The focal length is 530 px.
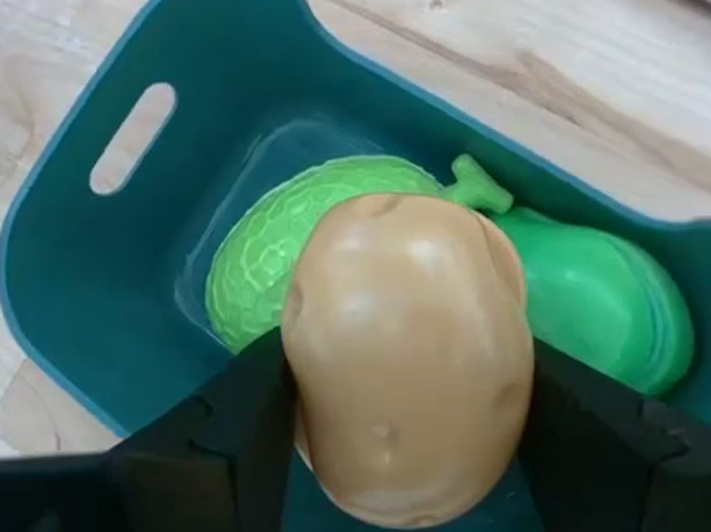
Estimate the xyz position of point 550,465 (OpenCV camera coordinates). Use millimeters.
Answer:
(31, 32, 83)

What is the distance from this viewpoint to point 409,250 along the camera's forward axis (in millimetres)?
79

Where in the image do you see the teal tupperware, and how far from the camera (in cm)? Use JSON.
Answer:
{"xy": [80, 261], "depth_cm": 13.5}

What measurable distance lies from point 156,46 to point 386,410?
0.326 feet

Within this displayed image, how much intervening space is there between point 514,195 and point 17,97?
18.3 centimetres

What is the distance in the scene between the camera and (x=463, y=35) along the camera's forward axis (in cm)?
16.7

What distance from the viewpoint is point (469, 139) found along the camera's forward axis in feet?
0.418

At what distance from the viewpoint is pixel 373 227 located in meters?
0.082

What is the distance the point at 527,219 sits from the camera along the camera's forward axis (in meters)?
0.128

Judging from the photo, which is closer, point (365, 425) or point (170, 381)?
point (365, 425)

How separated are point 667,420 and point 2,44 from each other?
243 mm

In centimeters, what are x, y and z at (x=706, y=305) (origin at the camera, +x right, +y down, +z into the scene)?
(7.4, 0.8, 10.9)

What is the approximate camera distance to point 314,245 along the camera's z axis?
0.281ft

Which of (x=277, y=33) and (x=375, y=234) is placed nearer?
(x=375, y=234)

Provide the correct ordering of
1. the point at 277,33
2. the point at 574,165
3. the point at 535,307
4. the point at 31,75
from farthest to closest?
1. the point at 31,75
2. the point at 574,165
3. the point at 277,33
4. the point at 535,307

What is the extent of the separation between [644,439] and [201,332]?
12.9 cm

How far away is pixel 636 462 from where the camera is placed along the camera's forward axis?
6.1cm

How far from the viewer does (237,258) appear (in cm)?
12.5
